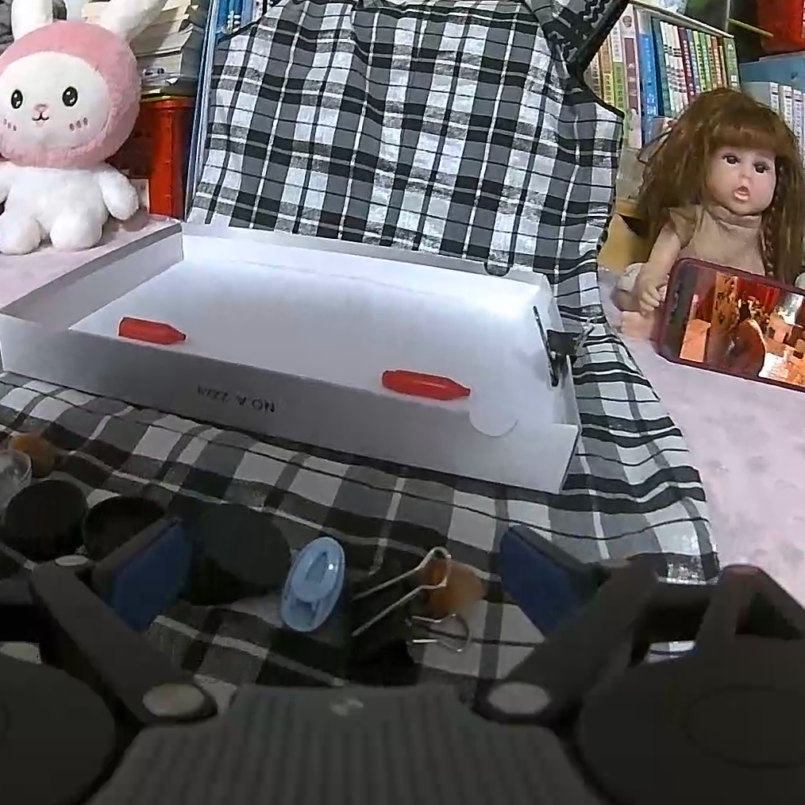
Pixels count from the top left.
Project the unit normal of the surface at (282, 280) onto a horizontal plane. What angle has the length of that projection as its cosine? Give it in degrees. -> 86 deg
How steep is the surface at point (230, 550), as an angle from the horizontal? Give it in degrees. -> 19 deg
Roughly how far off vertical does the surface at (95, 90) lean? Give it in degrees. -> 0 deg
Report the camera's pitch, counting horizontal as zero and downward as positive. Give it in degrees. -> 29 deg
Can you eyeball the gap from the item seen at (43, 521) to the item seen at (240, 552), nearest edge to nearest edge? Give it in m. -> 0.044 meters
